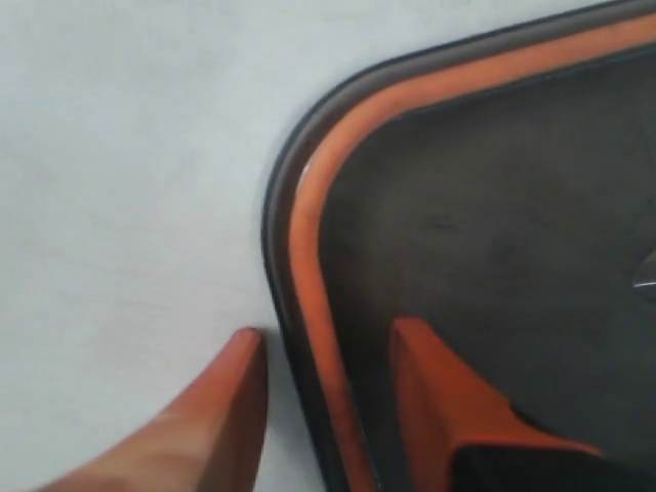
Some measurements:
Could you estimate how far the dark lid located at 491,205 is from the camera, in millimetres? 127mm
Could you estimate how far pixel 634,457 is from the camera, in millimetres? 150mm
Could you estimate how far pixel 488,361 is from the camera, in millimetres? 135mm
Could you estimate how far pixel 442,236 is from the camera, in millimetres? 127mm
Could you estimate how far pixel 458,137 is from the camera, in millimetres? 123mm
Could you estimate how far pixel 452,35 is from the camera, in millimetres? 123mm
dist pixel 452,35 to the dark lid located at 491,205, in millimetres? 43mm
